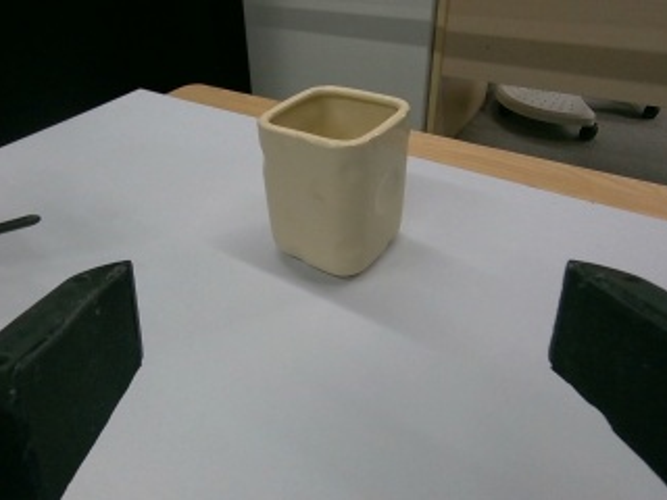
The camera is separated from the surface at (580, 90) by 131.8 cm.
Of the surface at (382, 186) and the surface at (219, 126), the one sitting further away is the surface at (219, 126).
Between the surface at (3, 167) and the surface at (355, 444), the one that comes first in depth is the surface at (355, 444).
